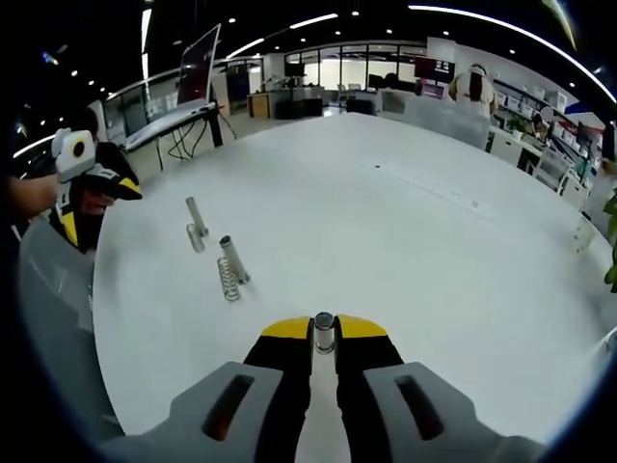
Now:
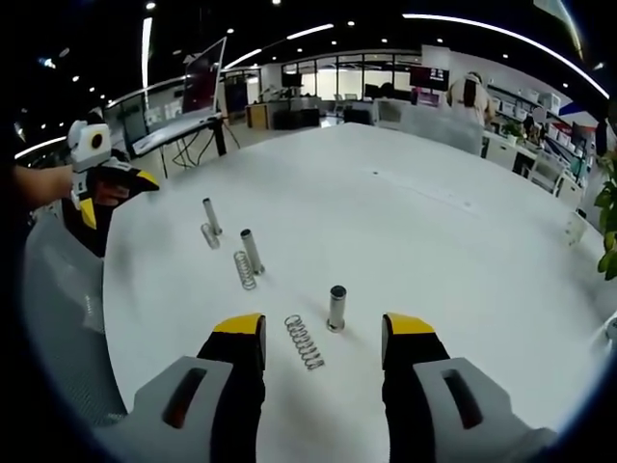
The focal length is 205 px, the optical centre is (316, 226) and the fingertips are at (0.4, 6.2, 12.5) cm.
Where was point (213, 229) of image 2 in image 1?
[198, 229]
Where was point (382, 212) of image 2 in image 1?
[383, 211]
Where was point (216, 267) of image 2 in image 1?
[200, 272]
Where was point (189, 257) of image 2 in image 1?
[173, 259]
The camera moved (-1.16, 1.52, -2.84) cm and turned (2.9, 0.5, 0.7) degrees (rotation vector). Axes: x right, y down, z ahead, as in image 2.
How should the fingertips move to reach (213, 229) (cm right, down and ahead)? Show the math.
In image 1: (198, 229)
Lens distortion: too large to triangulate
Depth by eye ≈ 28.0 cm
Right of the camera ≈ -15.5 cm
Down from the camera ≈ 0.4 cm
Offset = (right, down, depth) − fingertips = (-15.5, 0.4, 28.0) − (0.4, 6.2, 12.5) = (-15.9, -5.8, 15.5) cm
Is that point where the fingertips would close? no
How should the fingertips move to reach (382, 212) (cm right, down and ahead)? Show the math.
In image 1: (383, 211)
Lens distortion: small
Without the rotation = (383, 211) rotated by (-2.9, -0.5, -0.7) degrees = (381, 221)
Parallax in y = 221 − 212 = 9 px, too small to triangulate
Depth by eye ≈ 32.0 cm
Right of the camera ≈ 10.6 cm
Down from the camera ≈ -2.3 cm
Offset = (right, down, depth) − fingertips = (10.6, -2.3, 32.0) − (0.4, 6.2, 12.5) = (10.2, -8.5, 19.5) cm
Is that point where the fingertips would close? no
